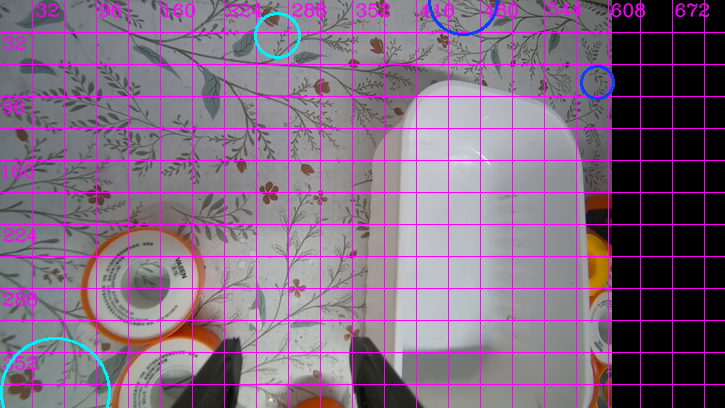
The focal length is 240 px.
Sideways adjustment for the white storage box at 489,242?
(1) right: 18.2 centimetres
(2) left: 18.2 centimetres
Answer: (1)
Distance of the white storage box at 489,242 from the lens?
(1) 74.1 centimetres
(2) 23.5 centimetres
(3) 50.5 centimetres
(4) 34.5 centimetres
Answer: (2)
